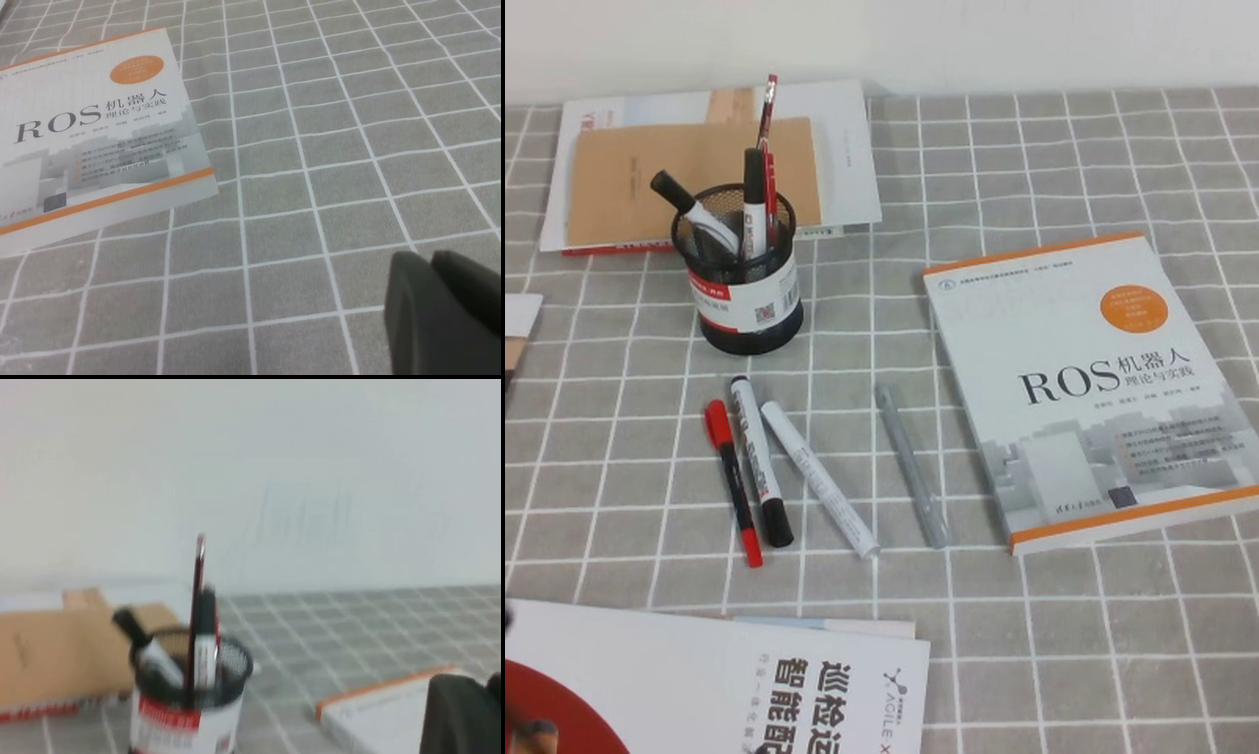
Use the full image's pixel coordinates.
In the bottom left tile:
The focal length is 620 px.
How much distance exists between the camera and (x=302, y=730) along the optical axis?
21.26 inches

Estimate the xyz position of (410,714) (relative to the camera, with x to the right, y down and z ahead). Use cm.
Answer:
(14.6, 13.6, 57.2)

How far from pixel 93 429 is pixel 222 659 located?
1.017ft

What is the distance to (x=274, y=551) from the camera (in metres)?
0.782

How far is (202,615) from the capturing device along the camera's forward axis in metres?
0.423

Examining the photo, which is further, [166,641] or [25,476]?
[25,476]

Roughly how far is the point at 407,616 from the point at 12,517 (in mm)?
482

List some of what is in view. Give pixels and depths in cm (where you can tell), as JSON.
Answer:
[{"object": "pen", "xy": [196, 592]}, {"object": "holder", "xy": [186, 729], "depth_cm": 42.6}]

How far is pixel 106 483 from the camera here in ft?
2.191

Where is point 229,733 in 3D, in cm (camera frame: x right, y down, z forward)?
(-1.5, 12.1, 44.7)

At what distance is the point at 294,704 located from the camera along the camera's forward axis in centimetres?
57.3

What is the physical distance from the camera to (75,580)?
70.3 cm

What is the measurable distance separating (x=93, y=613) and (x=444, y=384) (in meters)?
0.488

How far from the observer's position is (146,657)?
0.430 meters

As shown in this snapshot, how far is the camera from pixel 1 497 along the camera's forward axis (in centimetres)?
63.6

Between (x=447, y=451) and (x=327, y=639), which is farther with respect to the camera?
(x=447, y=451)

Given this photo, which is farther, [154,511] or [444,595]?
[444,595]

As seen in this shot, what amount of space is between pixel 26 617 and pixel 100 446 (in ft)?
0.629
